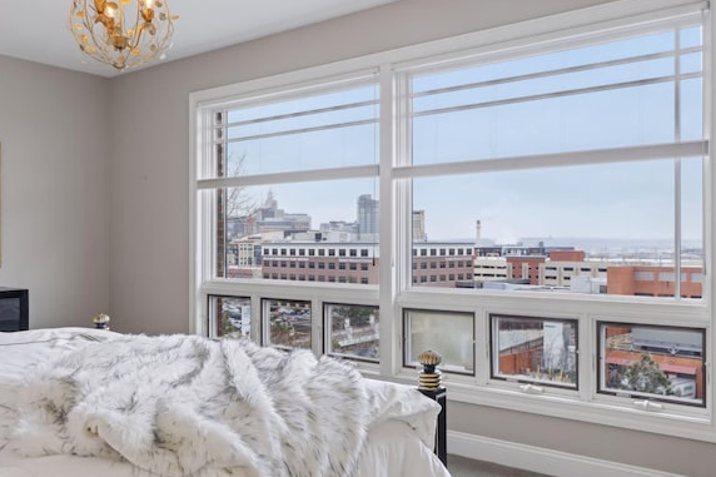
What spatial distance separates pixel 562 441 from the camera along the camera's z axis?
3.28 meters

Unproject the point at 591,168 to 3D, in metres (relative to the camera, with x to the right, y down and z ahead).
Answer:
(1.17, -0.35, 3.26)

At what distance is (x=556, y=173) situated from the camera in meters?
3.37

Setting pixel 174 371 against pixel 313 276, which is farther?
pixel 313 276

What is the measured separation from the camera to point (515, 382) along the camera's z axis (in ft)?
11.4

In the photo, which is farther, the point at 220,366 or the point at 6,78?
the point at 6,78

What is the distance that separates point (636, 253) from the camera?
3137mm

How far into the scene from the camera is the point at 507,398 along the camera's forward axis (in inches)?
136

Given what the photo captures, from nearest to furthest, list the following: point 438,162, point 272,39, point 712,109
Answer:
point 712,109, point 438,162, point 272,39

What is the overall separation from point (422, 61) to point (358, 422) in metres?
2.48

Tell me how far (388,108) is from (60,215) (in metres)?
3.02

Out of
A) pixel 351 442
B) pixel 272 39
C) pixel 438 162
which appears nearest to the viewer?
pixel 351 442

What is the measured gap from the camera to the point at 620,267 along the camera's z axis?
125 inches

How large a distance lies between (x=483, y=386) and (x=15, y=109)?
4.05 m

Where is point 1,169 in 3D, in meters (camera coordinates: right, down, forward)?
(-2.71, -0.52, 4.88)

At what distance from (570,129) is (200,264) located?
287cm

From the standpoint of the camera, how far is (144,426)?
4.97ft

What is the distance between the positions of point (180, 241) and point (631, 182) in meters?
3.29

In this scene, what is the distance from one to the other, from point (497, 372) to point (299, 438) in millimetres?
2088

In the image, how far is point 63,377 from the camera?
1.79 m

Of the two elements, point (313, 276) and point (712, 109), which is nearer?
point (712, 109)

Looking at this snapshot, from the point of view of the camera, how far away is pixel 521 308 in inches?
135

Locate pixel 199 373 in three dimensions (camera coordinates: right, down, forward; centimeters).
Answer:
(-48, 41, 193)
